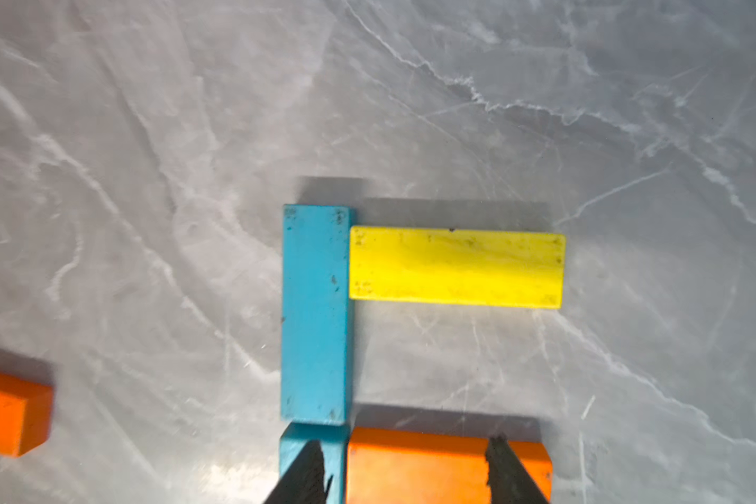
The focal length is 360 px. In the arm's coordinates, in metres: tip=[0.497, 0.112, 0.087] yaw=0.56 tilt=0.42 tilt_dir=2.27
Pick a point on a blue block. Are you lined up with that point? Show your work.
Blue block: at (317, 320)
Going straight down, the gripper lands at: (419, 363)
Gap right in the picture: about -0.043 m
Gap up in the picture: about 0.021 m
Picture right, in the arm's axes = (cos(yaw), sin(yaw)) = (cos(0.56), sin(0.56)) = (0.847, 0.531)
Picture up, in the arm's axes = (-sin(yaw), cos(yaw)) = (-0.531, 0.847)
Move = gap right * picture right + gap up * picture up = -0.043 * (0.847, 0.531) + 0.021 * (-0.531, 0.847) = (-0.048, -0.005) m
Goal = tip + move = (0.497, 0.112) + (-0.048, -0.005) = (0.449, 0.107) m
Length of the move = sqrt((-0.048)^2 + (-0.005)^2) = 0.048 m
Lined up (within 0.02 m)? 0.048 >= 0.02, so no
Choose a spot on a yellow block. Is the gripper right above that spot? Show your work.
Yellow block: at (409, 265)
Going straight down, the gripper lands at: (419, 363)
Gap right in the picture: about -0.004 m
Gap up in the picture: about 0.045 m
Picture right, in the arm's axes = (cos(yaw), sin(yaw)) = (cos(0.56), sin(0.56)) = (0.847, 0.531)
Picture up, in the arm's axes = (-sin(yaw), cos(yaw)) = (-0.531, 0.847)
Move = gap right * picture right + gap up * picture up = -0.004 * (0.847, 0.531) + 0.045 * (-0.531, 0.847) = (-0.027, 0.036) m
Goal = tip + move = (0.497, 0.112) + (-0.027, 0.036) = (0.470, 0.148) m
Length of the move = sqrt((-0.027)^2 + 0.036^2) = 0.045 m
Lined up (within 0.02 m)? 0.045 >= 0.02, so no
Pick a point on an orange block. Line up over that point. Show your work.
Orange block: at (3, 402)
Going straight down, the gripper lands at: (419, 363)
Gap right in the picture: about -0.198 m
Gap up in the picture: about -0.019 m
Picture right, in the arm's axes = (cos(yaw), sin(yaw)) = (cos(0.56), sin(0.56)) = (0.847, 0.531)
Picture up, in the arm's axes = (-sin(yaw), cos(yaw)) = (-0.531, 0.847)
Move = gap right * picture right + gap up * picture up = -0.198 * (0.847, 0.531) + (-0.019) * (-0.531, 0.847) = (-0.158, -0.121) m
Goal = tip + move = (0.497, 0.112) + (-0.158, -0.121) = (0.339, -0.009) m
Length of the move = sqrt((-0.158)^2 + (-0.121)^2) = 0.199 m
Lined up before moving (within 0.02 m)? 0.199 >= 0.02, so no
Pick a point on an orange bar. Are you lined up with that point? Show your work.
Orange bar: at (412, 472)
Going straight down, the gripper lands at: (419, 363)
Gap right in the picture: about -0.001 m
Gap up in the picture: about -0.042 m
Picture right, in the arm's axes = (cos(yaw), sin(yaw)) = (cos(0.56), sin(0.56)) = (0.847, 0.531)
Picture up, in the arm's axes = (-sin(yaw), cos(yaw)) = (-0.531, 0.847)
Move = gap right * picture right + gap up * picture up = -0.001 * (0.847, 0.531) + (-0.042) * (-0.531, 0.847) = (0.021, -0.036) m
Goal = tip + move = (0.497, 0.112) + (0.021, -0.036) = (0.518, 0.076) m
Length of the move = sqrt(0.021^2 + (-0.036)^2) = 0.042 m
Lined up (within 0.02 m)? 0.042 >= 0.02, so no
